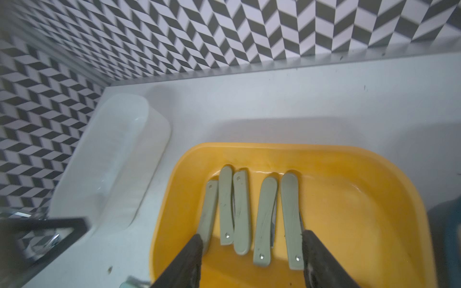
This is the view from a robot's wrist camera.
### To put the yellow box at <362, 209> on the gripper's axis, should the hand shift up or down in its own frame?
down

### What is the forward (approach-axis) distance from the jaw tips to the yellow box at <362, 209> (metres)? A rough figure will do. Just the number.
0.06

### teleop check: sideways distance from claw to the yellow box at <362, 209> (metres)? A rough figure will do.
right by 0.13

